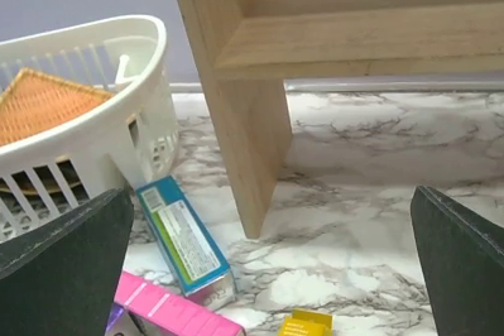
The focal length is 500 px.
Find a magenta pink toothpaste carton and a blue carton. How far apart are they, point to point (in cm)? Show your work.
Magenta pink toothpaste carton: at (174, 321), depth ≈ 43.4 cm
Blue carton: at (200, 267), depth ≈ 47.4 cm
Difference across the image ≈ 4.0 cm
Depth difference = 47.4 - 43.4 = 4.0 cm
Distance = √(difference across the image² + depth difference²) = √(4.0² + 4.0²) = 5.7 cm
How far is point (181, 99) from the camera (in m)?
0.84
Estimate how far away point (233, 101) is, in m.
0.48
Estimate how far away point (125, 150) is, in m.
0.57
